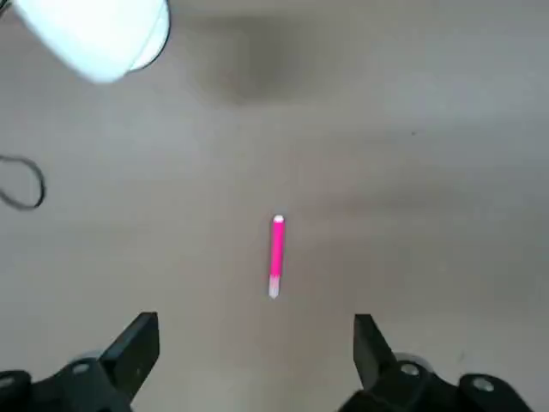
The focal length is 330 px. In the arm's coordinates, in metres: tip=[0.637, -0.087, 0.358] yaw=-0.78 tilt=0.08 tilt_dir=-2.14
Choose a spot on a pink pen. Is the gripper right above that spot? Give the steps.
Pink pen: pixel (276, 257)
Where the gripper would land: (270, 196)
Error right in the image ≈ 0.008 m
Error up in the image ≈ -0.095 m
Image right, in the arm's axes = (cos(yaw), sin(yaw)) = (cos(-0.78), sin(-0.78)) = (0.711, -0.703)
Image up, in the arm's axes = (-sin(yaw), cos(yaw)) = (0.703, 0.711)
Move = error right · image right + error up · image up = 0.008 · (0.711, -0.703) + (-0.095) · (0.703, 0.711) = (-0.061, -0.073) m
New position = tip + move = (0.637, -0.087) + (-0.061, -0.073) = (0.576, -0.160) m
Distance to move = √((-0.061)² + (-0.073)²) = 0.095 m
Lined up (within 0.02 m)? 0.095 ≥ 0.02, so no
